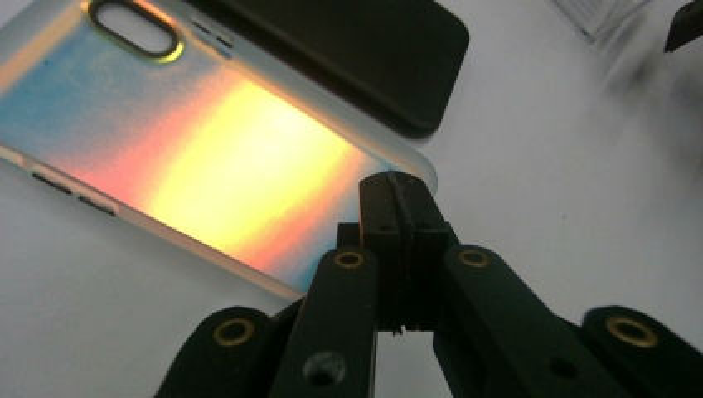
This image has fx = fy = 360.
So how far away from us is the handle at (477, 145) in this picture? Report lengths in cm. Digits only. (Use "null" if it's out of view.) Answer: null
